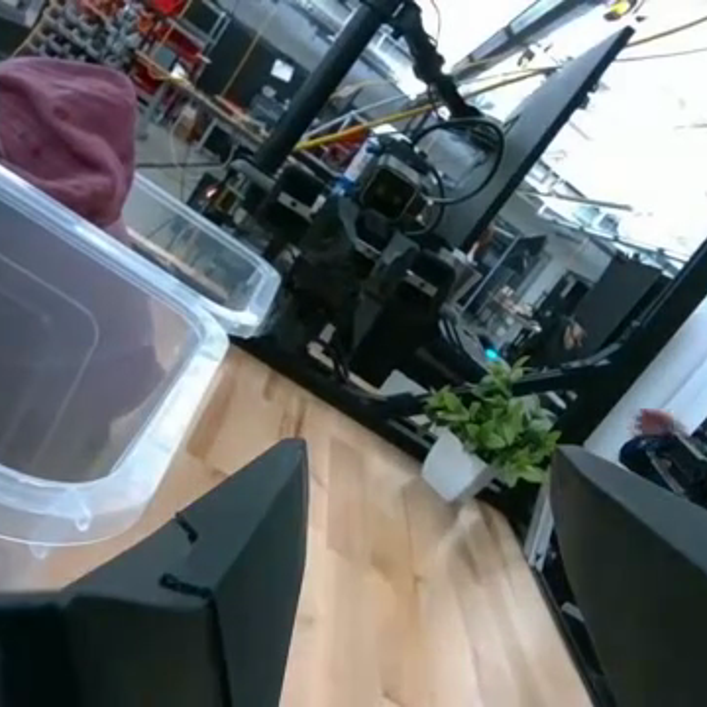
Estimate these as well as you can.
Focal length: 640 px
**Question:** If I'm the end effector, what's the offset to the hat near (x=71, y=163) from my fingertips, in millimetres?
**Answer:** Left by 201 mm, up by 36 mm and forward by 309 mm.

